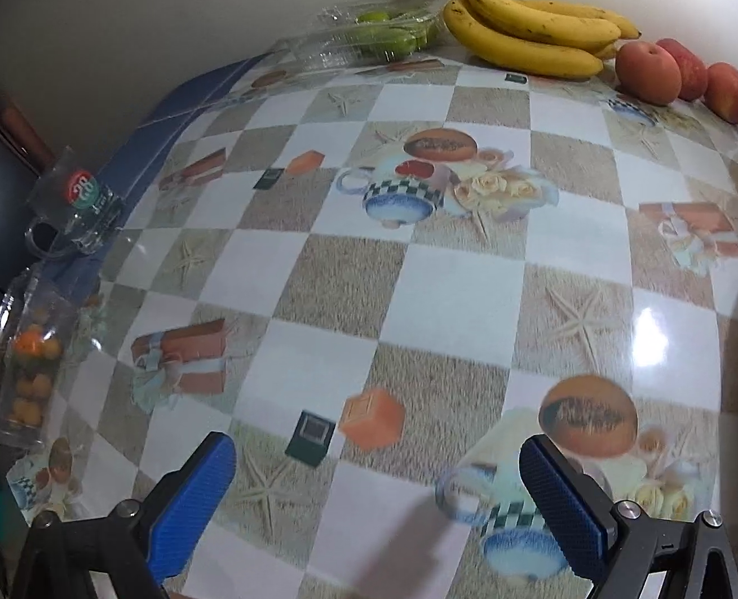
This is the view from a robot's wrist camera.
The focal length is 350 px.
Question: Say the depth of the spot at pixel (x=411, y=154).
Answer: 236 mm

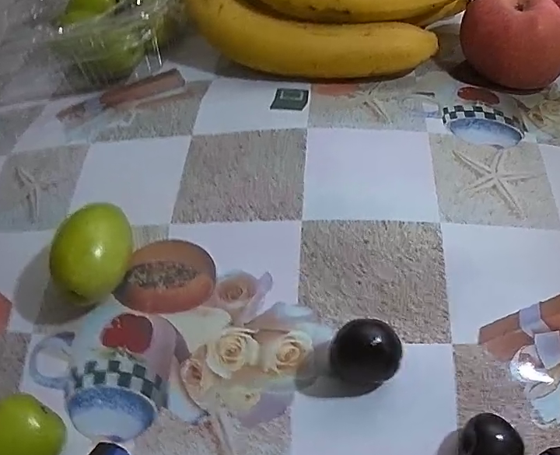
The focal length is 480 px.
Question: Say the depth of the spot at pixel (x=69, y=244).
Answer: 199 mm

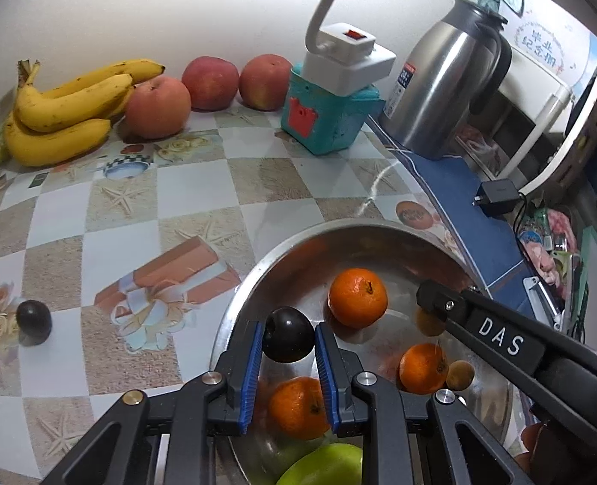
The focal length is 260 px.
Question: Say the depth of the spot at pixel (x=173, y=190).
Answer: 203 mm

